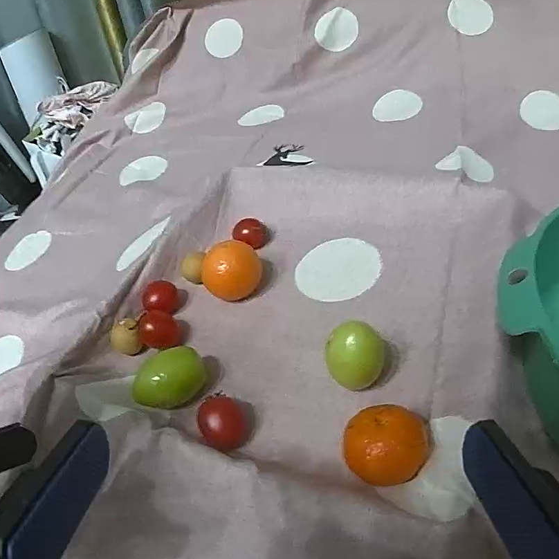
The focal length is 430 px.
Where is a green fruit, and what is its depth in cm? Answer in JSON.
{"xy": [175, 374], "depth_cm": 25.4}
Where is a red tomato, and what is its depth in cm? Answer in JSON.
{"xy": [221, 420], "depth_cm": 23.3}
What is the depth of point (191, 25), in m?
0.604
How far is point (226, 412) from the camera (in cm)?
23.6
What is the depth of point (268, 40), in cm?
57.6
